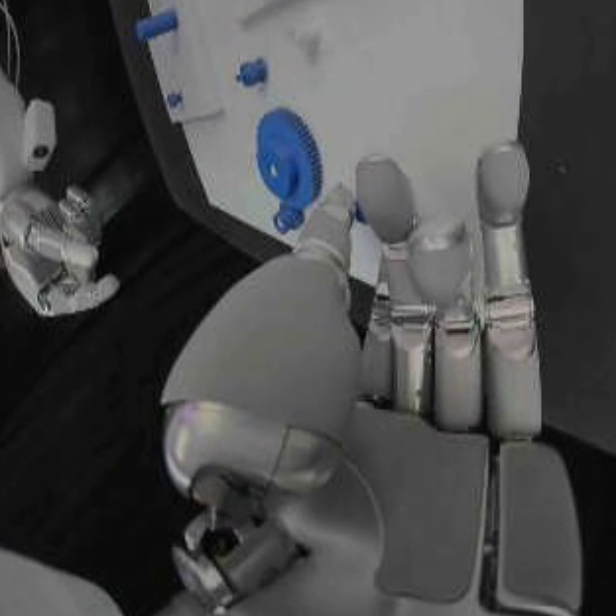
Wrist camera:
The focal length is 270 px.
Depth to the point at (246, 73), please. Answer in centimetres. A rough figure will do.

15cm.

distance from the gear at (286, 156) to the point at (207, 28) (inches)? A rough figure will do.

5in.

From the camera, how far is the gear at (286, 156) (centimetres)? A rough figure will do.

17cm.

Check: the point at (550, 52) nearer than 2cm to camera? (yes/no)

No.

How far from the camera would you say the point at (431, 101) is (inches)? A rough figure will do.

4in.

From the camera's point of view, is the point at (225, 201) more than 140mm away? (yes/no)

Yes.

